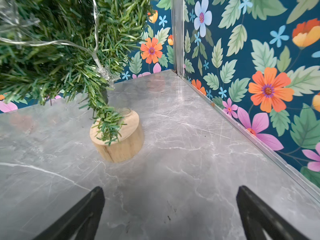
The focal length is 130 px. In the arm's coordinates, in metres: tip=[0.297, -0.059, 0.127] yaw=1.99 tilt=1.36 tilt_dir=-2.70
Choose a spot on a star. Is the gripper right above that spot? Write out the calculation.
Star: at (110, 78)
Spot straight below the gripper: (177, 238)
Error right in the image ≈ -0.064 m
Error up in the image ≈ 0.106 m
Image right, in the arm's axes = (cos(yaw), sin(yaw)) = (cos(1.99), sin(1.99)) = (-0.407, 0.913)
Image up, in the arm's axes = (-sin(yaw), cos(yaw)) = (-0.913, -0.407)
Move = error right × image right + error up × image up = -0.064 × (-0.407, 0.913) + 0.106 × (-0.913, -0.407) = (-0.071, -0.102) m
Target = tip + move = (0.297, -0.059) + (-0.071, -0.102) = (0.226, -0.161) m
Length of the move = √((-0.071)² + (-0.102)²) = 0.124 m
Lined up (within 0.02 m)? 0.124 ≥ 0.02, so no
